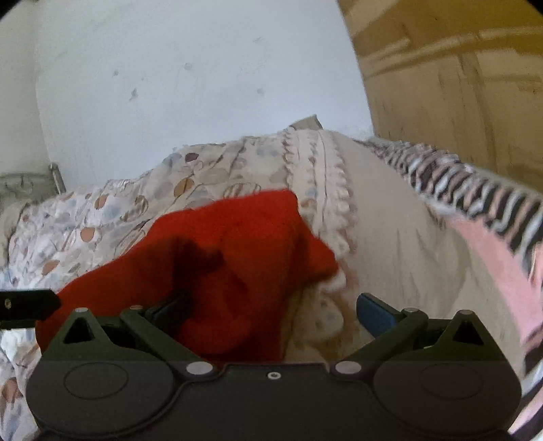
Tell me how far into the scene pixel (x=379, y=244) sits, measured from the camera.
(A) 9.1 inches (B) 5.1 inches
(A) 9.1 inches
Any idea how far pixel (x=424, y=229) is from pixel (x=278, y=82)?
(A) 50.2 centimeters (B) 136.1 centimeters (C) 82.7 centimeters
(B) 136.1 centimeters
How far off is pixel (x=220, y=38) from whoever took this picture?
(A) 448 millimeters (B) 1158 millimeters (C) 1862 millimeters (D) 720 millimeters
(B) 1158 millimeters
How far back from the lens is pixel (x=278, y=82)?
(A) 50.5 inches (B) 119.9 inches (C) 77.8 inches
(A) 50.5 inches
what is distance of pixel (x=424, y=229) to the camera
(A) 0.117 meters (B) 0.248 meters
(B) 0.248 meters
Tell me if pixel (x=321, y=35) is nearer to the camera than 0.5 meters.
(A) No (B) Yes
(A) No
